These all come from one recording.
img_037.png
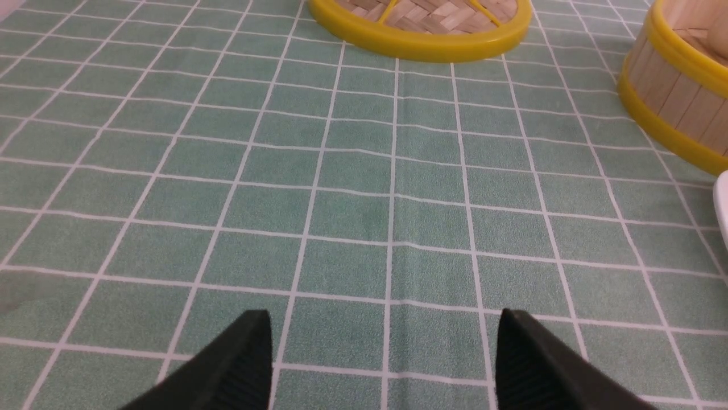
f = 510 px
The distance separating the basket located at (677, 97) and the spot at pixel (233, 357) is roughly 0.393 m.
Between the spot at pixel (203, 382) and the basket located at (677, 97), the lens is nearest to the spot at pixel (203, 382).
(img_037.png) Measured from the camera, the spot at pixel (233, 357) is 0.091 m away.
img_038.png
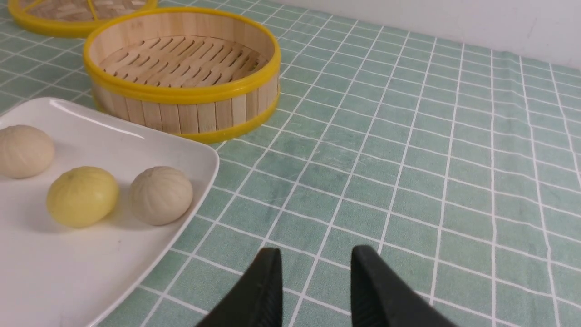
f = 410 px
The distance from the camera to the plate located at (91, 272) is 0.314 m.
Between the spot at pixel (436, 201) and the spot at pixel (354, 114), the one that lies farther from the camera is the spot at pixel (354, 114).
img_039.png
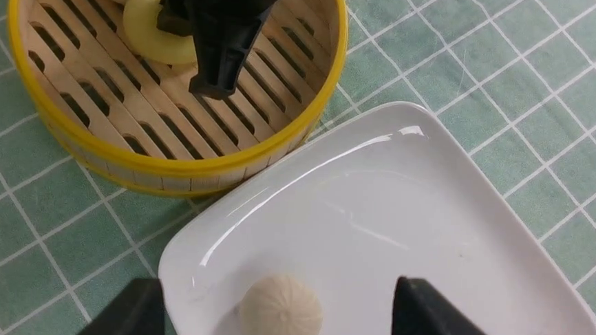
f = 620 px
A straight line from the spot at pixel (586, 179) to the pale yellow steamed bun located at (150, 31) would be 0.342 m long.
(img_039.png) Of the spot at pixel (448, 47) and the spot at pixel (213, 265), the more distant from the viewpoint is the spot at pixel (448, 47).
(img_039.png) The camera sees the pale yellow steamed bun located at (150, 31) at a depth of 0.409 m.
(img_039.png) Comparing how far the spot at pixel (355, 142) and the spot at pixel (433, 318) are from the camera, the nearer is the spot at pixel (433, 318).
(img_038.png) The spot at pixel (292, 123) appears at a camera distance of 0.493 m.
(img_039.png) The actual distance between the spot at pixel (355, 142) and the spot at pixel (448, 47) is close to 0.124 m.
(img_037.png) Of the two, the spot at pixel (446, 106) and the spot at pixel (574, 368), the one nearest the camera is the spot at pixel (574, 368).
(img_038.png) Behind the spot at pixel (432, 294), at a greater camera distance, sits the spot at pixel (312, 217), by 0.051 m.
